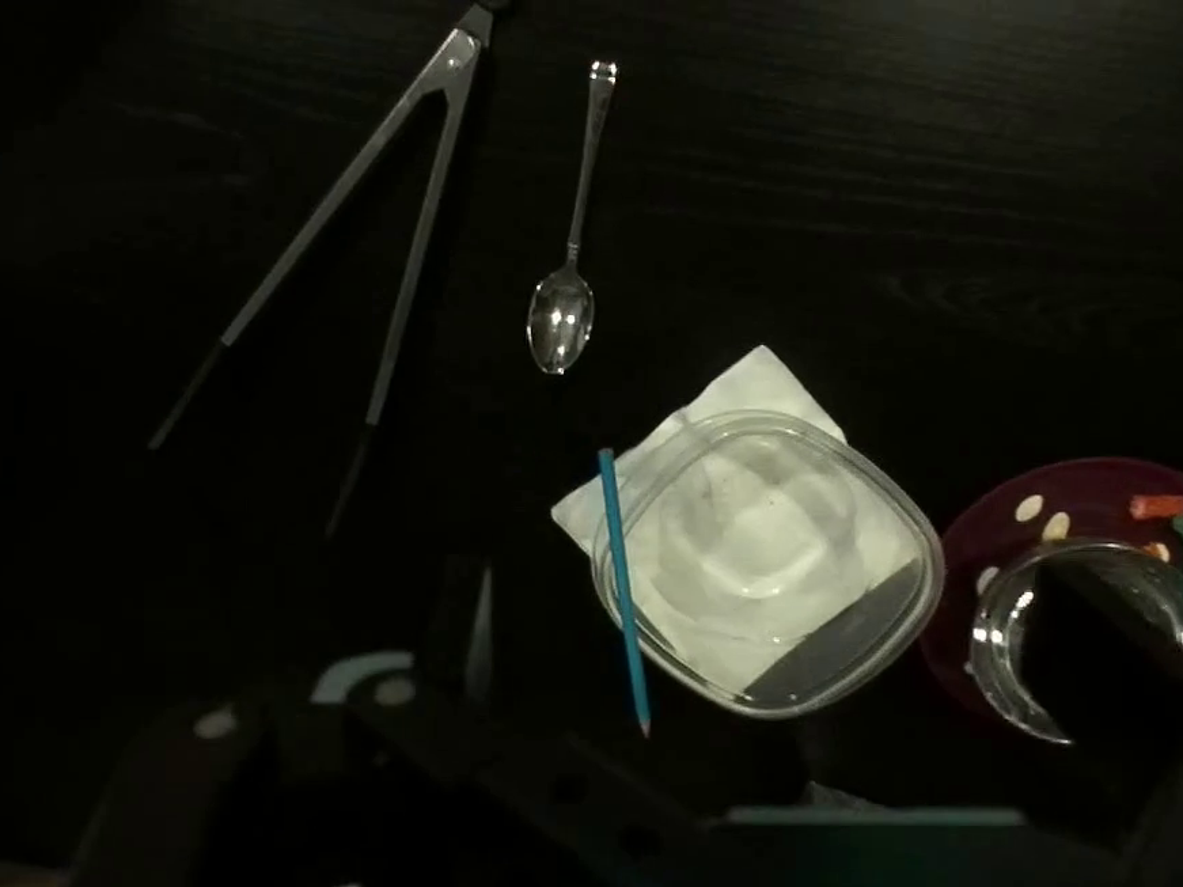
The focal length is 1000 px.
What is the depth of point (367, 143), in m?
0.534
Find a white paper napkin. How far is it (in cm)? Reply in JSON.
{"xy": [751, 381], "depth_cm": 55.8}
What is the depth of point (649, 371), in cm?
56.7
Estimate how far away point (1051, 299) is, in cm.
52.7
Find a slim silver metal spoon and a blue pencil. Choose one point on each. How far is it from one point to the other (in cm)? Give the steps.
Slim silver metal spoon: at (573, 253), depth ≈ 54.1 cm
Blue pencil: at (624, 592), depth ≈ 51.3 cm
Gap across the image ≈ 18.4 cm
Depth gap = 54.1 - 51.3 = 2.8 cm
Straight-line distance = √(gap across the image² + depth gap²) = √(18.4² + 2.8²) = 18.6 cm
